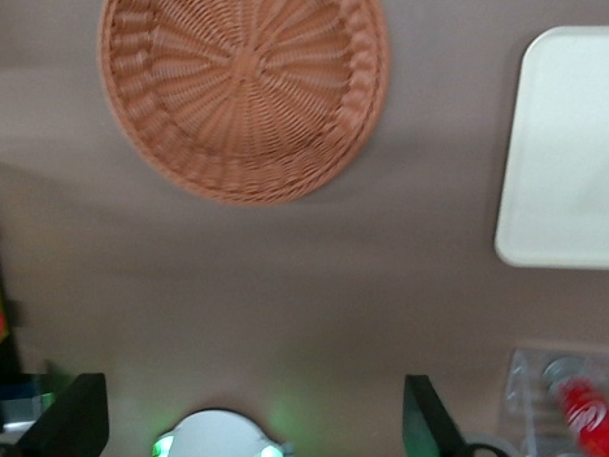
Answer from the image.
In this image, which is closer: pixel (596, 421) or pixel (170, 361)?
The nearer one is pixel (596, 421).
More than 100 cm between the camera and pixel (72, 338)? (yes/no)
No
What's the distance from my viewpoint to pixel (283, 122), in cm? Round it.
56 cm from the camera.
